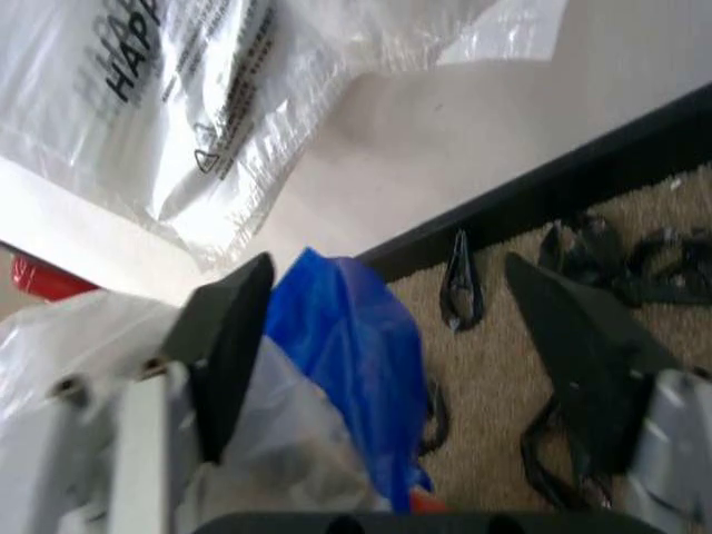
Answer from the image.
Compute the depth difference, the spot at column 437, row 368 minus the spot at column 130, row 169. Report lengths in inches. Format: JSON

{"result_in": 4.1}

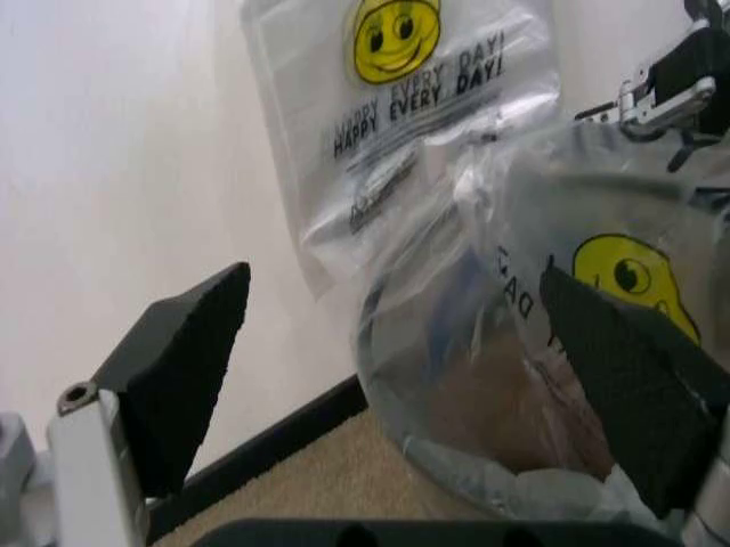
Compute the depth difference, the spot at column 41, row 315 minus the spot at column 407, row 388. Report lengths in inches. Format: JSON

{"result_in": 6.1}

